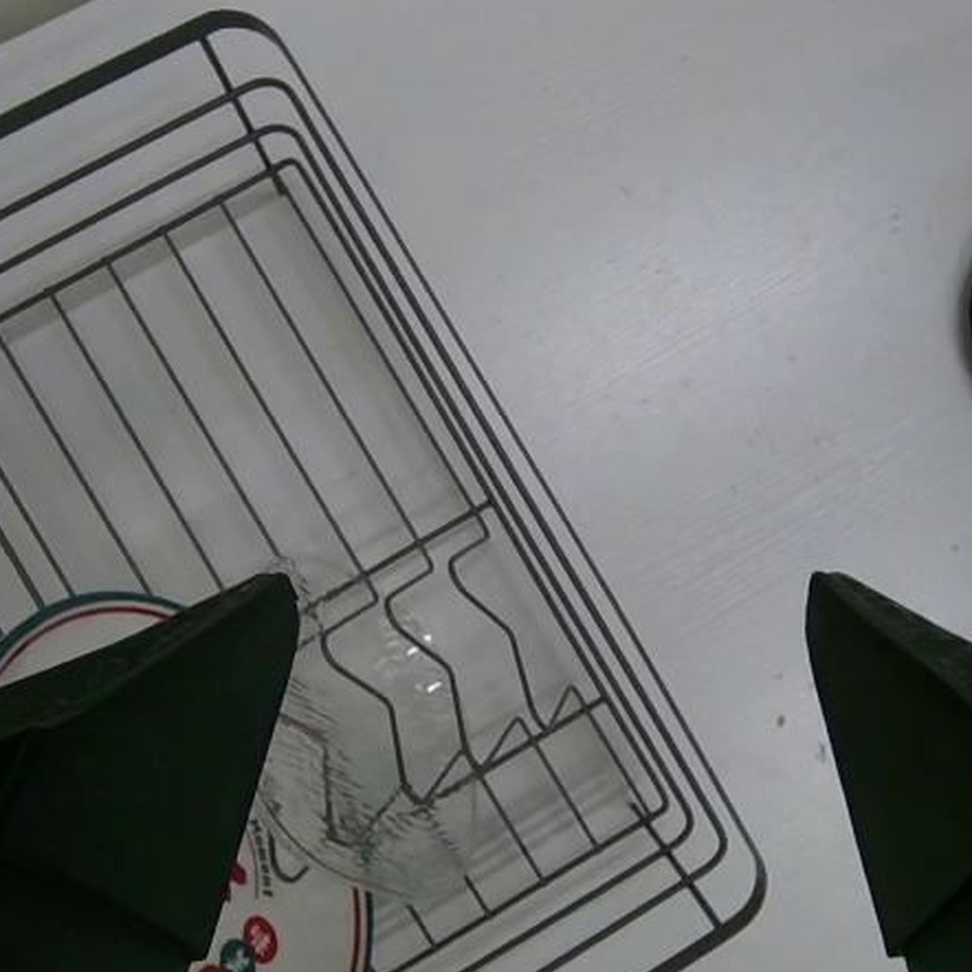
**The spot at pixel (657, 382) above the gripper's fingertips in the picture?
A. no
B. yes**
B. yes

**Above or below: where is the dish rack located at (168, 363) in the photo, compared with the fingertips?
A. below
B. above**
B. above

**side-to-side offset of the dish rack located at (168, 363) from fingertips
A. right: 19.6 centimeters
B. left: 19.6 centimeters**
B. left: 19.6 centimeters

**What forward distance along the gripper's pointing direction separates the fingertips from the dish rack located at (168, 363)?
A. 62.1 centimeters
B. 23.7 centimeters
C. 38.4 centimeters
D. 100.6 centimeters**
B. 23.7 centimeters

